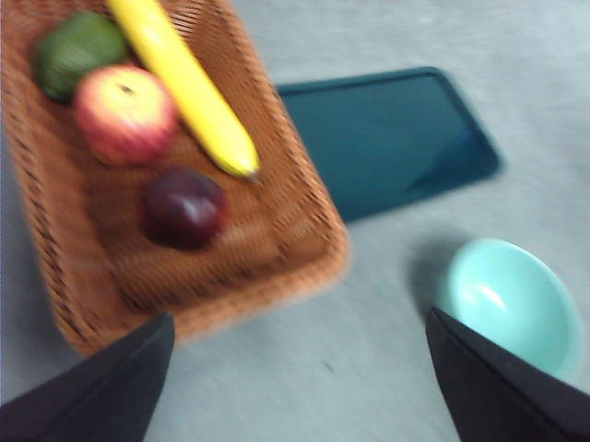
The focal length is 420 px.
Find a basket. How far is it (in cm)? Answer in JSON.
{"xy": [304, 267], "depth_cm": 30.2}
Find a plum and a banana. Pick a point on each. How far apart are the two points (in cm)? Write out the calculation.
Plum: pixel (183, 206), depth ≈ 28.2 cm
Banana: pixel (183, 85), depth ≈ 34.1 cm
Difference across the image ≈ 10.2 cm
Depth difference = 34.1 - 28.2 = 5.9 cm
Distance = sqrt(difference across the image^2 + depth difference^2) = sqrt(10.2^2 + 5.9^2) = 11.8 cm
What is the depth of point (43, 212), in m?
0.258
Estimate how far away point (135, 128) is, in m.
0.292
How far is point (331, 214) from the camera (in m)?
0.319
